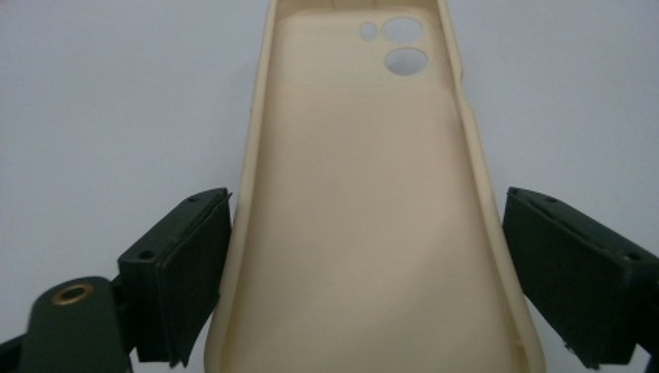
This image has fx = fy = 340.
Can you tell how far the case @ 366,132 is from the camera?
The depth is 12 cm.
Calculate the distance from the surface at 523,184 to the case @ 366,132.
About 8 cm, straight-line.
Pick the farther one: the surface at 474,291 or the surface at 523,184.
That's the surface at 523,184.
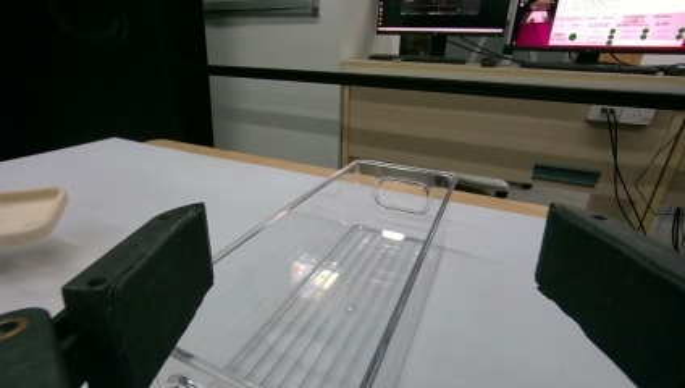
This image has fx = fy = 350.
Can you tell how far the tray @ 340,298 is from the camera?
The depth is 26 cm.
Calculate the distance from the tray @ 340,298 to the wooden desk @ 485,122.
About 127 cm, straight-line.
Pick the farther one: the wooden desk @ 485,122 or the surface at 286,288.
That's the wooden desk @ 485,122.
